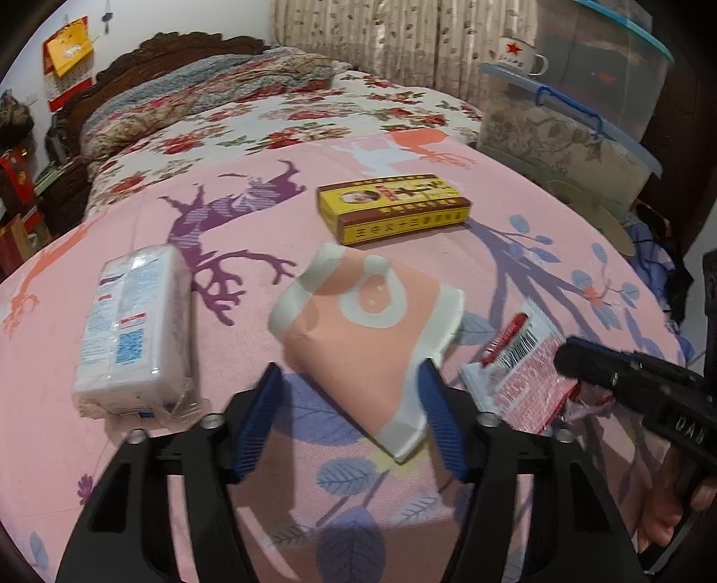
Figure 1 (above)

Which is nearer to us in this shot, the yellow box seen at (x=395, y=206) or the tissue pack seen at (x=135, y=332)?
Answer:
The tissue pack
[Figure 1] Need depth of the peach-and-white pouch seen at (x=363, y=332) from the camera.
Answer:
About 0.121 metres
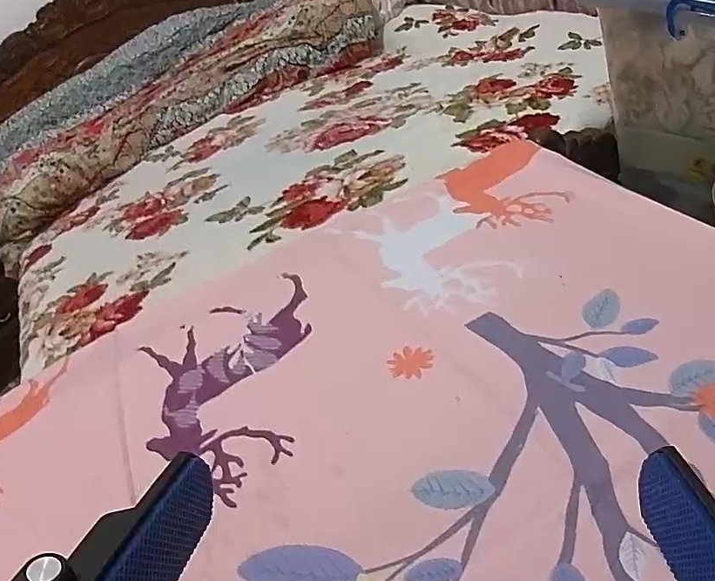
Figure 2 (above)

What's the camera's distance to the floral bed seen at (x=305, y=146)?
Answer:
About 1.032 metres
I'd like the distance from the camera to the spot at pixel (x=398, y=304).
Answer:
About 0.439 metres
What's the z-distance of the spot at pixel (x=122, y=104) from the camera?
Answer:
About 1.572 metres
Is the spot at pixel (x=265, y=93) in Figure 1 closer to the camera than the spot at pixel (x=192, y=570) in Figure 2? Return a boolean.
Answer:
False
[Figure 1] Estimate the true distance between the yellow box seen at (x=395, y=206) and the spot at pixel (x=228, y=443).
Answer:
About 0.184 metres
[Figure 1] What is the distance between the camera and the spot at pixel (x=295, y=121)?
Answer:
About 0.676 metres
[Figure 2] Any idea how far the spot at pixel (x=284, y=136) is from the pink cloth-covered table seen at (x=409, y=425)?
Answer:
About 0.924 metres
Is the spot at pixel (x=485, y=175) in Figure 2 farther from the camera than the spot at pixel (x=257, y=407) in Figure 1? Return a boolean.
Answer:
True
